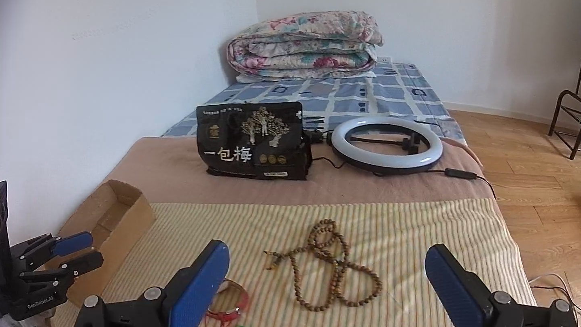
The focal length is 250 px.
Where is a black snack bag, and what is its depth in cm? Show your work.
Position in the image: (247, 140)
Edge pixels: (253, 103), (254, 178)
Size in pixels = sqrt((254 - 253)^2 + (178 - 103)^2) = 75 px
Physical size ≈ 14.6 cm
Distance from the camera = focal length * physical size / size in pixels = 250 * 14.6 / 75 = 48.7 cm
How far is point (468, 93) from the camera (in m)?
1.461
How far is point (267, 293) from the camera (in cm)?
28.5
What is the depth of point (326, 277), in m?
0.303
